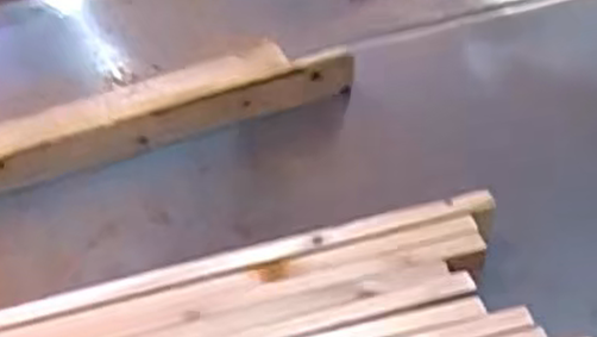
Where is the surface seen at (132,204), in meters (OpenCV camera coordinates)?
(-0.131, 0.028, 0.685)

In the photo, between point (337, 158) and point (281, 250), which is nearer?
point (281, 250)

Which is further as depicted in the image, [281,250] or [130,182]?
[130,182]

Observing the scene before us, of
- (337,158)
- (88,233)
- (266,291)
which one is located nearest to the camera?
(266,291)

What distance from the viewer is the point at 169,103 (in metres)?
0.72

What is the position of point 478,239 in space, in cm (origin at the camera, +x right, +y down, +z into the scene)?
(12.3, 4.9, 61.0)

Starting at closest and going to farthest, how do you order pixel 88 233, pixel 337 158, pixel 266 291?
pixel 266 291
pixel 88 233
pixel 337 158

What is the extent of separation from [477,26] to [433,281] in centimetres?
32.1

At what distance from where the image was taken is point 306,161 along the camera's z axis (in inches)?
28.77

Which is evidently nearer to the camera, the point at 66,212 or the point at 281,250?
the point at 281,250

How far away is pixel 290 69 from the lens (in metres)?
0.73

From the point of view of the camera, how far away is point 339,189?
2.350 feet

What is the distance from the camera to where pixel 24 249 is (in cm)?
65.7

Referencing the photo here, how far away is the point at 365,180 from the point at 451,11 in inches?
8.18

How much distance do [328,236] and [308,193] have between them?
0.356ft

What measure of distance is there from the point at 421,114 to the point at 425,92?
0.080ft

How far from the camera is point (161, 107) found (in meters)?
0.72

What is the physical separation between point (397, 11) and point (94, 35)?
31.7 centimetres

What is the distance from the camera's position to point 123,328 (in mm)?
565

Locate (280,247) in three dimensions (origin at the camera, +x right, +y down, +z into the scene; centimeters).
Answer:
(-1.3, 5.4, 60.5)

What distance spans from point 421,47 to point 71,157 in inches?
12.95

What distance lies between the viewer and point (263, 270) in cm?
59.3

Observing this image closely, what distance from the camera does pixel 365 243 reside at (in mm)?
604
